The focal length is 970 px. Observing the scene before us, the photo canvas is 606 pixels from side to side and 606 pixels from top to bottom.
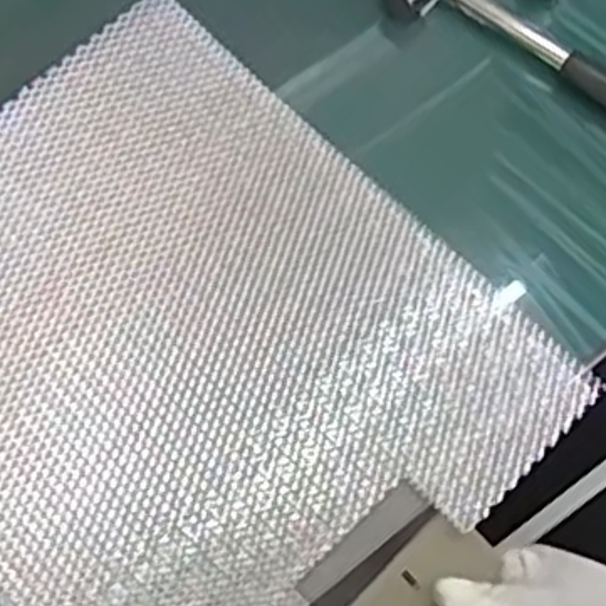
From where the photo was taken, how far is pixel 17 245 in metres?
0.512

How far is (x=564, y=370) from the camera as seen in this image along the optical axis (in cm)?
48.0

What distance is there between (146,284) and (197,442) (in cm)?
8.8

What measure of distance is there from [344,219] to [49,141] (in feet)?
0.531

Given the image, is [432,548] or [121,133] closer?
[432,548]

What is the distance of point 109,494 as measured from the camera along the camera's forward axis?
0.465m

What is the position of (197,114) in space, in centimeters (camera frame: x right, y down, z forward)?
(-5.7, -10.2, 53.8)

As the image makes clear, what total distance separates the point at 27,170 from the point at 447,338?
9.31 inches

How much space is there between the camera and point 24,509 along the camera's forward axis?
0.461m

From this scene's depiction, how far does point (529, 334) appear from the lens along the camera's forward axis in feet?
1.605

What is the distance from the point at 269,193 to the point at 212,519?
0.174 metres

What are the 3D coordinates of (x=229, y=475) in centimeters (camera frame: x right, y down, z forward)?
(-3.5, 8.4, 47.0)

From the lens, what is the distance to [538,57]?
55.7 centimetres

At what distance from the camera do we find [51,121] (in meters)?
0.532

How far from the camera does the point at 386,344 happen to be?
0.495 meters

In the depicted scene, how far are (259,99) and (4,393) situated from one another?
0.675 ft

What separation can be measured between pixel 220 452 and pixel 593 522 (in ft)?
1.102

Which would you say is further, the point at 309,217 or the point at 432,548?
the point at 309,217

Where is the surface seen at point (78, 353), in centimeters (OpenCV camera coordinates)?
(-11.2, 2.6, 49.3)

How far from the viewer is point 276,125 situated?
53.6 cm

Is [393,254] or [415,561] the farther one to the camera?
[393,254]
